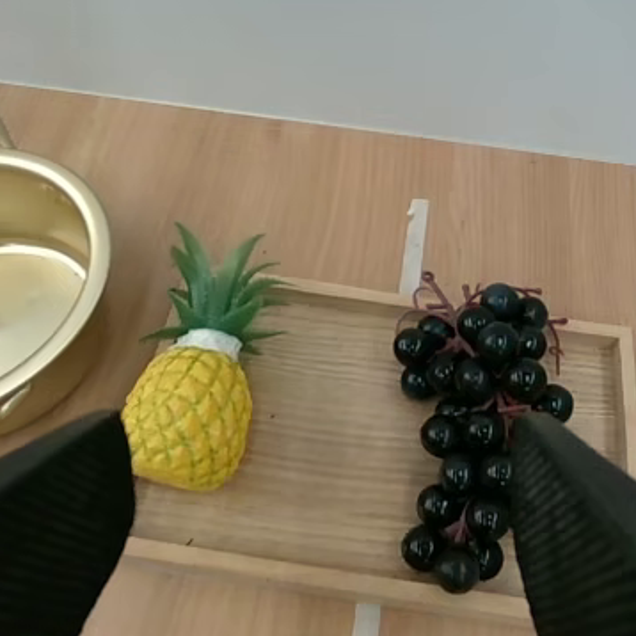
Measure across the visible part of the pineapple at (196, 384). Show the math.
Actual span: about 12.1 cm
Endpoints: (168, 483), (235, 251)
Span in the image = sqrt((235 - 168)^2 + (483 - 251)^2) = 241 px
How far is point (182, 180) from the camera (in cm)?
46.8
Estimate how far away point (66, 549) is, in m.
0.096
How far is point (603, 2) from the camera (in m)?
0.395
